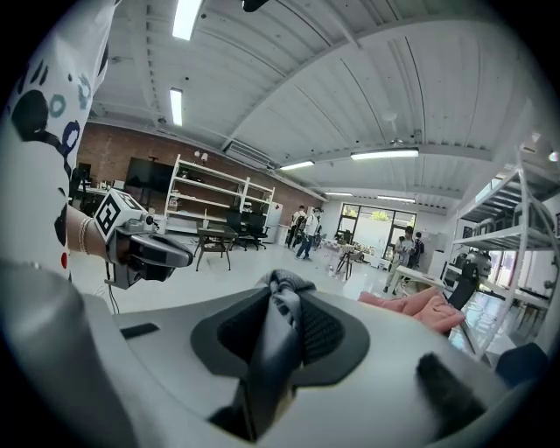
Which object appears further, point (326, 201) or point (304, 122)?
point (326, 201)

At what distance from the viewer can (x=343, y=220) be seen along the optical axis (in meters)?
5.403

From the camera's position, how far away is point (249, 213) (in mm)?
3997

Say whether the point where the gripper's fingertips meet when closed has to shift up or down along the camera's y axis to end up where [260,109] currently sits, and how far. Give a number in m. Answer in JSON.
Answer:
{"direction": "up", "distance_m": 1.938}

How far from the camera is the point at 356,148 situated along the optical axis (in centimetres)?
242.8

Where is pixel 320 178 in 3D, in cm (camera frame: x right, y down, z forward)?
(144.5, -171.4, 489.3)

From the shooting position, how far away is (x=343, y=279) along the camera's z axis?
2.954 meters

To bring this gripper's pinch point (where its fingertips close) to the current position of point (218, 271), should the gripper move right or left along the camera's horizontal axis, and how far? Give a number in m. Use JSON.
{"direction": "left", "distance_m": 1.076}

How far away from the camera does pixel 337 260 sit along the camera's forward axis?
10.178 feet

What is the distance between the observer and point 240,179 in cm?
370.0

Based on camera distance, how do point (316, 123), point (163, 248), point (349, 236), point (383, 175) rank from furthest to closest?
point (349, 236)
point (383, 175)
point (316, 123)
point (163, 248)

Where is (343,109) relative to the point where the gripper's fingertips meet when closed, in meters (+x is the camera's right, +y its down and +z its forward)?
(0.932, -1.805, 1.453)

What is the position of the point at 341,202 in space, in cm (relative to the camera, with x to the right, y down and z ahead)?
(254.5, -88.8, 546.3)

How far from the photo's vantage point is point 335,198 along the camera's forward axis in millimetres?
5698

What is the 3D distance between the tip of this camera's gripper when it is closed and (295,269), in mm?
3066

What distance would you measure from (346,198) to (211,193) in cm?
522.7

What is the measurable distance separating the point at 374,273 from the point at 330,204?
343.9cm

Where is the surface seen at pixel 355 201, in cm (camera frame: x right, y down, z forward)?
(308.4, -90.5, 519.2)

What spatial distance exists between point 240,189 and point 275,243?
2.436 meters

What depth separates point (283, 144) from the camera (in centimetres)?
313.7

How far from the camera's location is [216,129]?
2.795m

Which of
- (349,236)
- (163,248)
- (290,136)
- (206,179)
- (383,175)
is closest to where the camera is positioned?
(163,248)

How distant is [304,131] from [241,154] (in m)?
2.050

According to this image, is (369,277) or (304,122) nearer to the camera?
(304,122)

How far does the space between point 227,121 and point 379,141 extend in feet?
10.467

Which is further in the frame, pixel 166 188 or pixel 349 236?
pixel 349 236

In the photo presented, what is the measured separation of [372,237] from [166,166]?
24.378 feet
